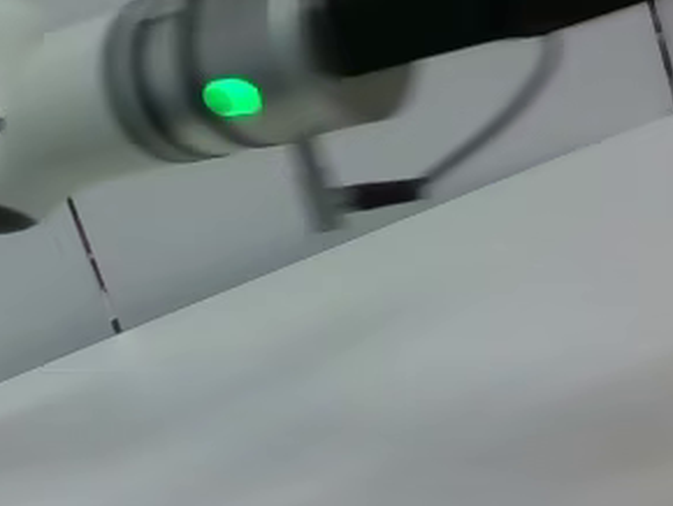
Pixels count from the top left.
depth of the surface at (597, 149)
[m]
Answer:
I'd say 0.963 m.
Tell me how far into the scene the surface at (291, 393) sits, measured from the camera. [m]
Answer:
The surface at (291, 393) sits about 0.718 m away.
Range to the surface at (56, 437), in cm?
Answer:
About 76.3 cm.
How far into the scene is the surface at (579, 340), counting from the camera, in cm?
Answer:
Close to 67.8 cm.
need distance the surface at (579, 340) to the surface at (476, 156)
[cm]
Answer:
It's about 30.2 cm.
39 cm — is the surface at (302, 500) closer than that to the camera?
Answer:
No.
